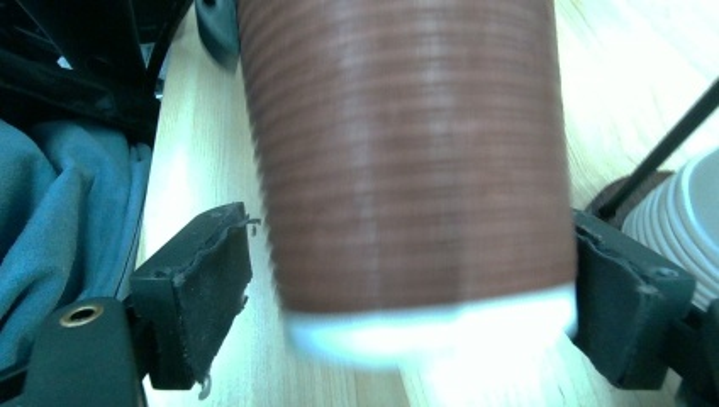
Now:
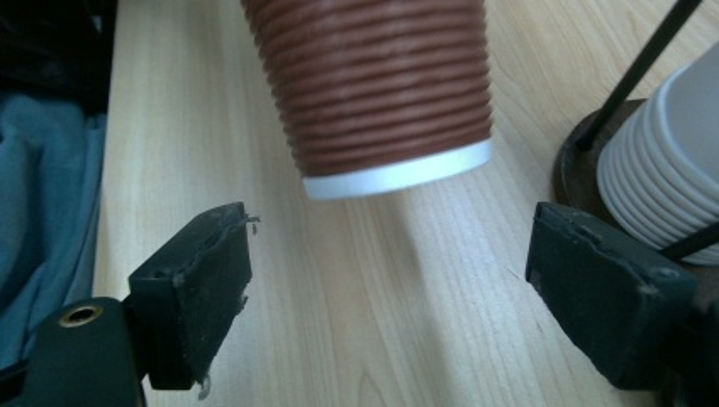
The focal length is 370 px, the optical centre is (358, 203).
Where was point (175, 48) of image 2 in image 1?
[220, 90]
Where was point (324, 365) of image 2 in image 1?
out of view
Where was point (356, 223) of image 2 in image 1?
hidden
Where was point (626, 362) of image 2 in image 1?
on the gripper
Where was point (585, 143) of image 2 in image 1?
[608, 210]
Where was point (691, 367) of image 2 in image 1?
on the gripper
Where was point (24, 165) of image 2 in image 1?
[78, 195]
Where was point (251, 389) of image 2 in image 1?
out of view
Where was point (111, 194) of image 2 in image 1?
[151, 226]
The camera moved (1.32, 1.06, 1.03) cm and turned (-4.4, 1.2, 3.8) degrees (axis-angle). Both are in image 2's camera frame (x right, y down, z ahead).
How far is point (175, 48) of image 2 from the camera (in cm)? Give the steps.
Same point in image 1: (220, 90)
Lens distortion: small
Without the rotation = (220, 90) rotated by (4.4, -1.2, -3.8) degrees = (199, 67)
Shift in x = 199 - 175 = 24 px
Pixels from centre = 199 - 358 = -159 px
Depth = (focal length * move right - pixels from centre * move ahead) / shift = (370 * 1.32 - (-159) * 1.03) / 24 = (488.4 - (-163.77)) / 24 = 652.17 / 24 = 27.2 cm
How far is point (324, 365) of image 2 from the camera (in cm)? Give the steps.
Same point in image 1: out of view, so can't triangulate
Depth by eye ~ 16.3 cm
